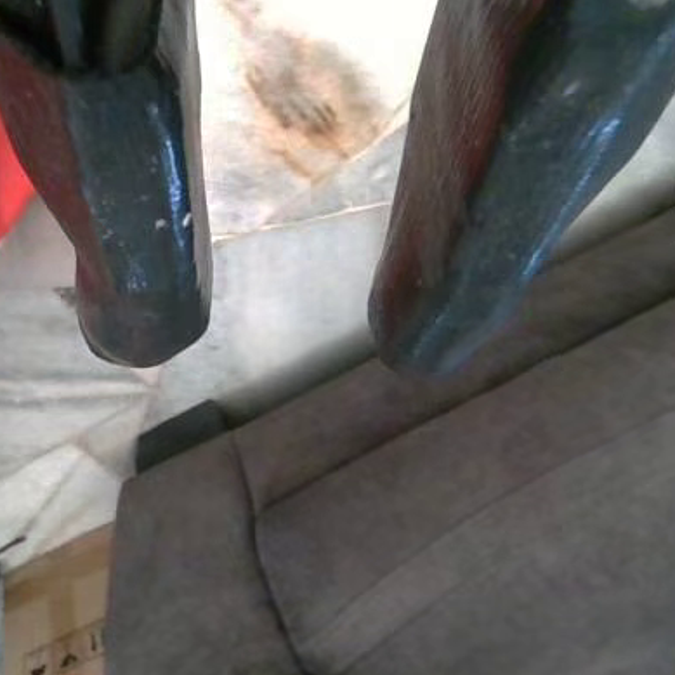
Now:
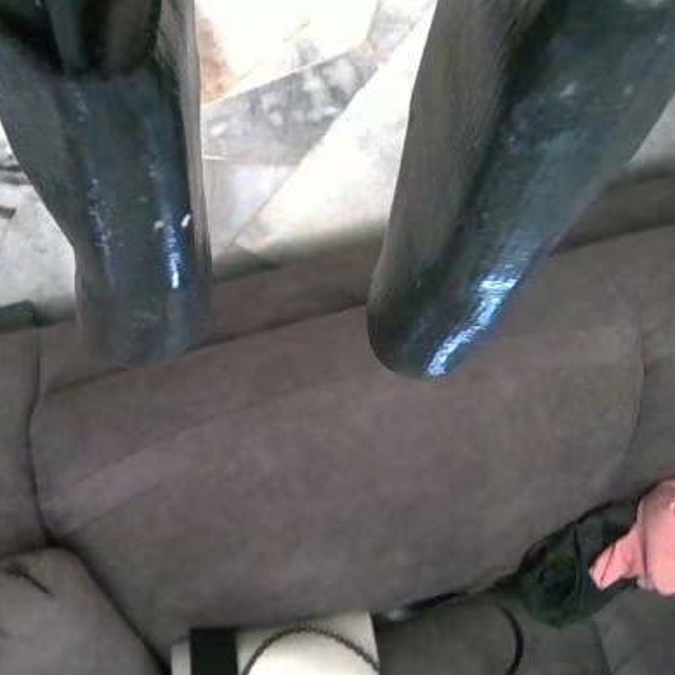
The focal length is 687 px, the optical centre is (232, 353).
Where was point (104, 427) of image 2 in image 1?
[345, 546]
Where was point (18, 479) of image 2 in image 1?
[261, 618]
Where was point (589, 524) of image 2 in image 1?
out of view
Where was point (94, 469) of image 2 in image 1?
[347, 599]
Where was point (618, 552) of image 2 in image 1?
out of view
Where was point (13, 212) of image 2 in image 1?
hidden
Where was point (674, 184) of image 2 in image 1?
out of view
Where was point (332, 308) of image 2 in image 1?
[567, 343]
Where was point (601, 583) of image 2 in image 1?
out of view
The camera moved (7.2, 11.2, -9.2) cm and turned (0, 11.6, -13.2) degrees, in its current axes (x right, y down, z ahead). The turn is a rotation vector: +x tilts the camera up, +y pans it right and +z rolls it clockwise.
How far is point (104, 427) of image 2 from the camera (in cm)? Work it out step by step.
Match in image 1: (345, 546)
Lens distortion: small
With the camera's turn undone = (345, 546) rotated by (0, -11.6, 13.2) degrees = (159, 549)
Disparity in y = 549 - 427 = 122 px
Pixels from centre = 549 - 353 = 196 px
Depth = (focal length × move down - pixels from centre × move ahead) / disparity = (687 × 11.2 - 196 × (-9.2)) / 122 = (7694.4 - (-1803.2)) / 122 = 9497.6 / 122 = 77.8 cm
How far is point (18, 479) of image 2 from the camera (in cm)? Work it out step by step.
Match in image 1: (261, 618)
Lens distortion: small
With the camera's turn undone = (261, 618) rotated by (0, -11.6, 13.2) degrees = (59, 607)
Disparity in y = 607 - 479 = 128 px
Pixels from centre = 607 - 353 = 254 px
Depth = (focal length × move down - pixels from centre × move ahead) / disparity = (687 × 11.2 - 254 × (-9.2)) / 128 = (7694.4 - (-2336.8)) / 128 = 10031.2 / 128 = 78.4 cm
